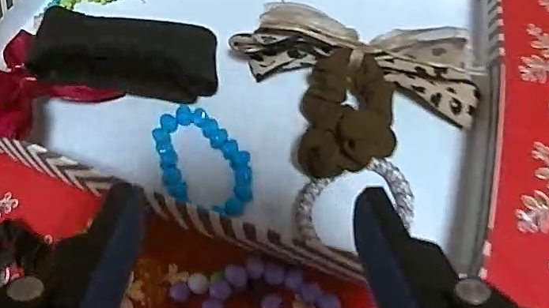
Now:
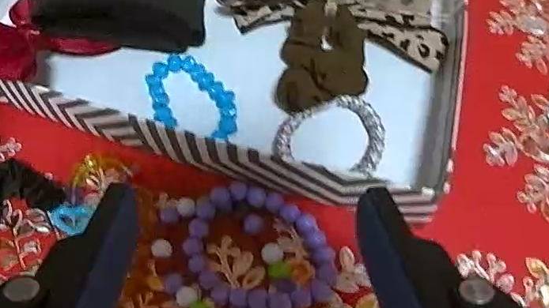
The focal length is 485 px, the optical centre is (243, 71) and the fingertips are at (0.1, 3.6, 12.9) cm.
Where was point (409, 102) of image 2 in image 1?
[440, 165]
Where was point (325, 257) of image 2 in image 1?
out of view
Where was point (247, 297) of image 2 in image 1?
out of view
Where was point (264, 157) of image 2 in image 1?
[284, 236]
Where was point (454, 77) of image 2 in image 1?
[488, 135]
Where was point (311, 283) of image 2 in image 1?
out of view
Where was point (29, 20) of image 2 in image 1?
[24, 66]
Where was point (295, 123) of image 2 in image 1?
[316, 190]
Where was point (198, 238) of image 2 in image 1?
out of view
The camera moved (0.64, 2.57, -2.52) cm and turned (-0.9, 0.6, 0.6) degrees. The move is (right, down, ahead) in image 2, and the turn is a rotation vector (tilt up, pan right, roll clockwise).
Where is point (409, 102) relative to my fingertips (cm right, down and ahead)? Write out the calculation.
In image 1: (440, 165)
Lens distortion: too large to triangulate
Depth by eye ≈ 25.8 cm
Right of the camera ≈ 9.2 cm
Down from the camera ≈ 1.7 cm
Offset = (right, down, depth) − fingertips = (9.2, 1.7, 25.8) − (0.1, 3.6, 12.9) = (9.1, -1.9, 12.9) cm
Is that point where the fingertips would close? no
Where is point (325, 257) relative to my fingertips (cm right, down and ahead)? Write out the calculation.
In image 1: out of view, so can't triangulate
Depth by eye ≈ 19.9 cm
Right of the camera ≈ 3.6 cm
Down from the camera ≈ 8.1 cm
Offset = (right, down, depth) − fingertips = (3.6, 8.1, 19.9) − (0.1, 3.6, 12.9) = (3.5, 4.5, 7.0) cm
Is that point where the fingertips would close? no
